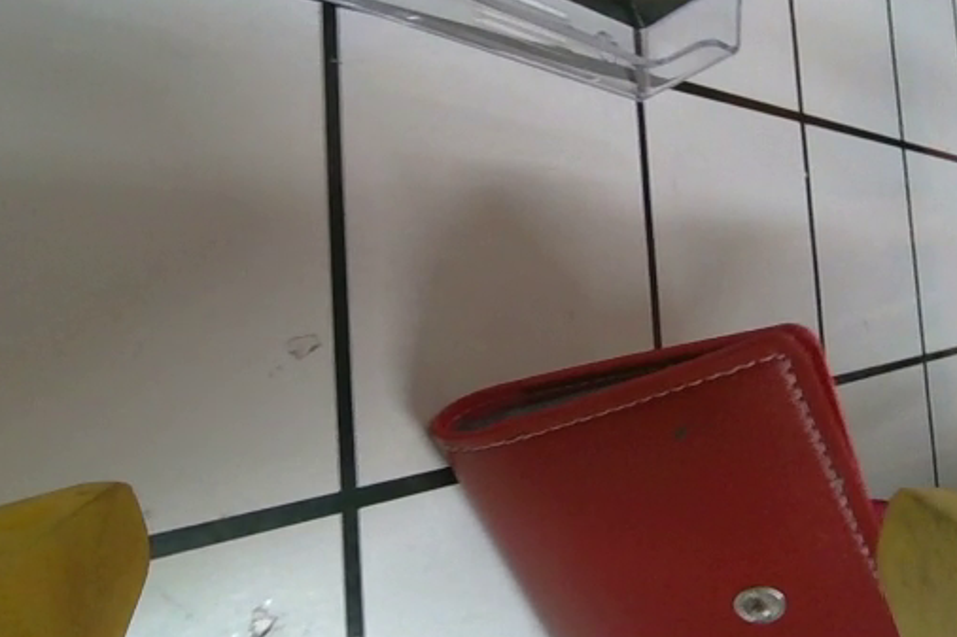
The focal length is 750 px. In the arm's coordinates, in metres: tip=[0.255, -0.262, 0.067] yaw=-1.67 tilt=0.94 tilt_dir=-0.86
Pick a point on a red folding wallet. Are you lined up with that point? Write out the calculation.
Red folding wallet: at (670, 496)
Going straight down, the gripper lands at: (290, 475)
Gap right in the picture ≈ 0.055 m
Gap up in the picture ≈ -0.005 m
Picture right, in the arm's axes = (cos(yaw), sin(yaw)) = (cos(-1.67), sin(-1.67)) = (-0.099, -0.995)
Picture up, in the arm's axes = (-sin(yaw), cos(yaw)) = (0.995, -0.099)
Move = gap right × picture right + gap up × picture up = 0.055 × (-0.099, -0.995) + (-0.005) × (0.995, -0.099) = (-0.010, -0.054) m
Goal = tip + move = (0.255, -0.262) + (-0.010, -0.054) = (0.245, -0.316) m
Length of the move = √((-0.010)² + (-0.054)²) = 0.055 m
Lined up (within 0.02 m)? 0.055 ≥ 0.02, so no
